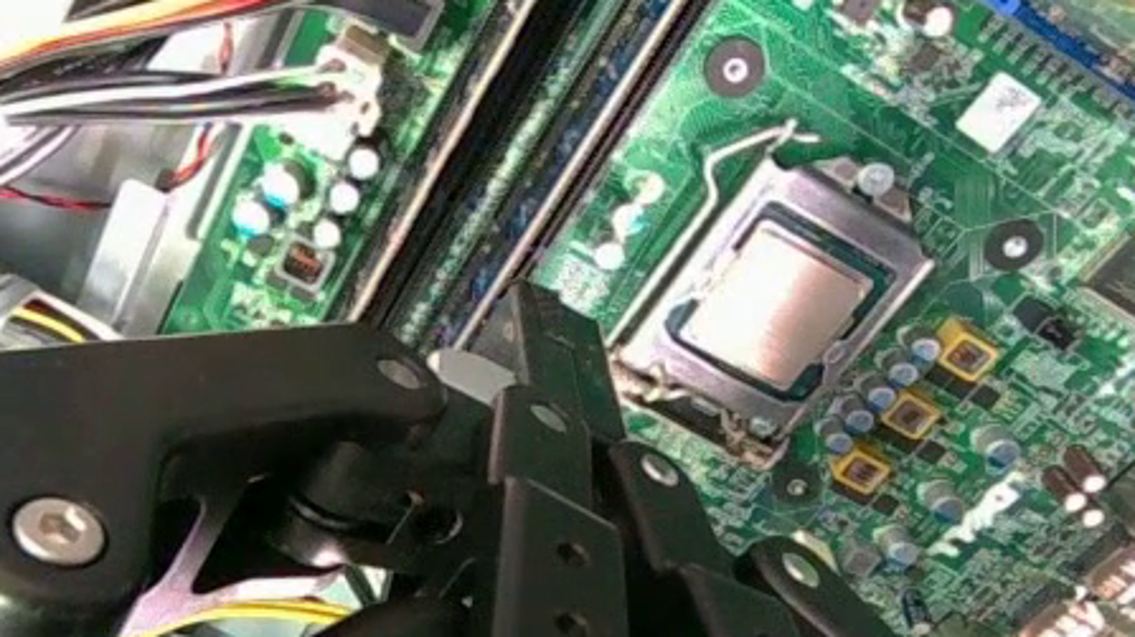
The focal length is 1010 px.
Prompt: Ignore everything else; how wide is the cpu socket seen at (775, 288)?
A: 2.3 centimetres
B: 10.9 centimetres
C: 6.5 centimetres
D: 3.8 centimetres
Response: C

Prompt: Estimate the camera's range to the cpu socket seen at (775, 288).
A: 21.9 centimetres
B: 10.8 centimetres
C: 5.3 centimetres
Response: A

